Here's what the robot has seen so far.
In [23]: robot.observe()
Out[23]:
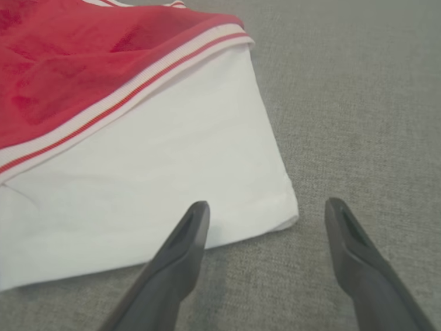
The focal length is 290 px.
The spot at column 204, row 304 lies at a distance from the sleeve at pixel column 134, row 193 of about 5.6 cm.
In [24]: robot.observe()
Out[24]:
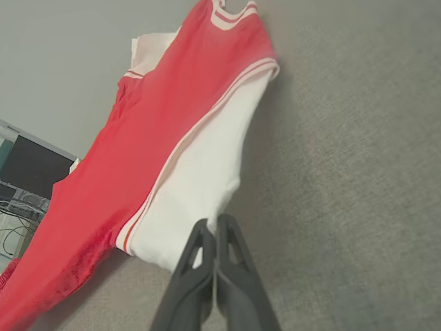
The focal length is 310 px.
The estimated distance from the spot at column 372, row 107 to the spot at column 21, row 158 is 189.4 cm.
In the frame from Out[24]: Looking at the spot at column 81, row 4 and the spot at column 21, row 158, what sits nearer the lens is the spot at column 81, row 4.
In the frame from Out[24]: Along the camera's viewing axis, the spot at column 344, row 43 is 18.0 cm out.
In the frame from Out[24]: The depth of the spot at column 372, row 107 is 14.8 cm.
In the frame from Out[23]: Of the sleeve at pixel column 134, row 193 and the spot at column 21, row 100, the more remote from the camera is the spot at column 21, row 100.
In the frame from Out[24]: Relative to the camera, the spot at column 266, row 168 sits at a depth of 17.8 cm.
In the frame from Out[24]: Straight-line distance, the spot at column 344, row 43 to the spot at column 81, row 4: 67.4 cm.
